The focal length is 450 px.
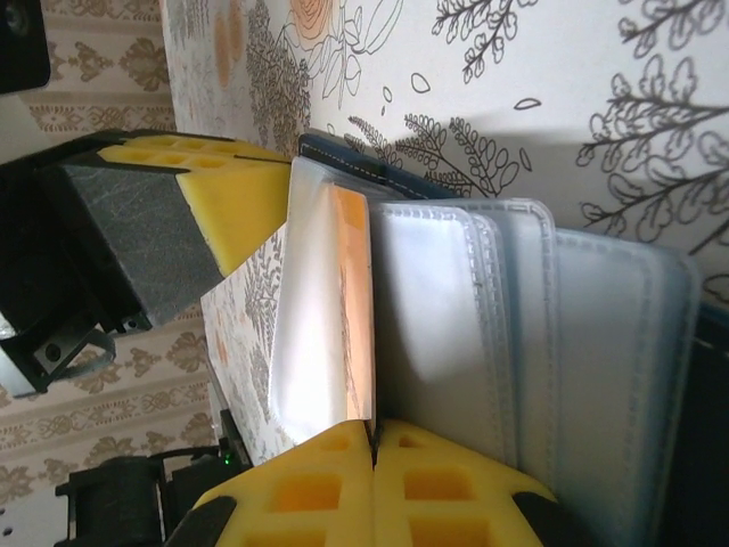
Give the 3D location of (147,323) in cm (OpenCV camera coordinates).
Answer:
(-7.8, 1.8, 15.7)

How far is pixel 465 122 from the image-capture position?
7.8 cm

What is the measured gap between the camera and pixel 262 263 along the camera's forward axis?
0.24 metres

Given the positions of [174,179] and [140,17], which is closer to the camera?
[174,179]

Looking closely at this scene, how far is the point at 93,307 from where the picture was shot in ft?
0.51

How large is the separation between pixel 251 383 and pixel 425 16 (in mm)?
299

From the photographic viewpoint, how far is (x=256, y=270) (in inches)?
10.04

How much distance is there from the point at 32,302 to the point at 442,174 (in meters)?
0.13

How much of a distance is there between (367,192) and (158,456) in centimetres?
41.9

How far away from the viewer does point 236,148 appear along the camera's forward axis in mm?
160

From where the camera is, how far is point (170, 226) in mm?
135

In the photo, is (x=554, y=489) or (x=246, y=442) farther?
(x=246, y=442)

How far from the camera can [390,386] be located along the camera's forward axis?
0.09m

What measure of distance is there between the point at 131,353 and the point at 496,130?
27.76 inches

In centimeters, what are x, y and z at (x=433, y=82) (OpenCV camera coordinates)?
(1.3, -3.6, 8.5)

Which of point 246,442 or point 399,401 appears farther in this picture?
point 246,442

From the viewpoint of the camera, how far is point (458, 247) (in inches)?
2.71
